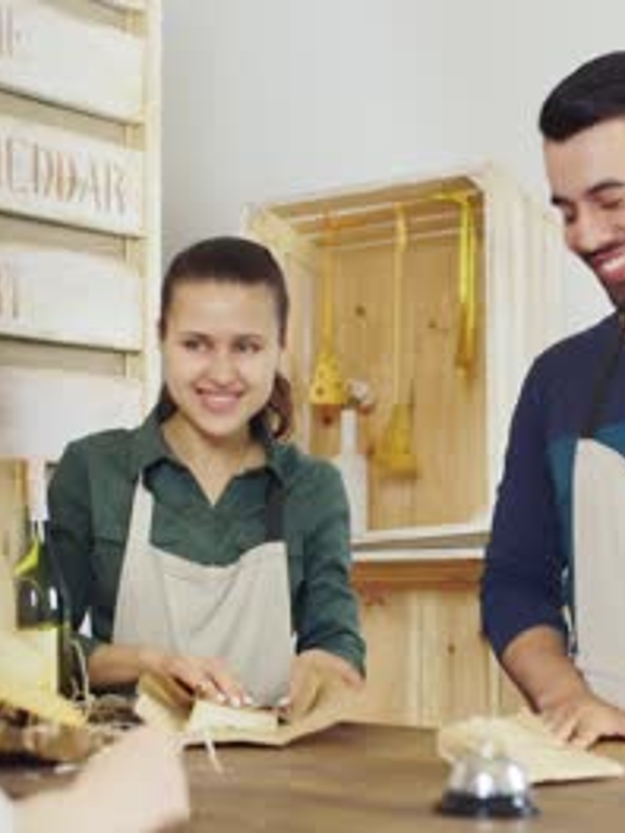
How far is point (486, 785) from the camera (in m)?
1.40
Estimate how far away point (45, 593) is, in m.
2.08
